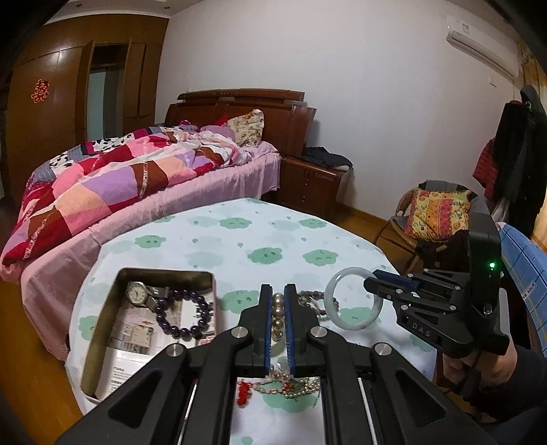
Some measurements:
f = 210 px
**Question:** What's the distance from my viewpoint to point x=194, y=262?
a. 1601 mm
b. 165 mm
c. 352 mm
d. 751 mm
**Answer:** c

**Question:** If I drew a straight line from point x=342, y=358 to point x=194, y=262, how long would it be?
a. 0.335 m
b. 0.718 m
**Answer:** a

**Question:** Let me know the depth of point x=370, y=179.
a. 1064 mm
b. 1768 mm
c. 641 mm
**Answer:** b

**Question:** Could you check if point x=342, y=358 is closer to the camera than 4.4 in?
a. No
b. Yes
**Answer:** b

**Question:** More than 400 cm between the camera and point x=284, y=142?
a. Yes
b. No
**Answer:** b

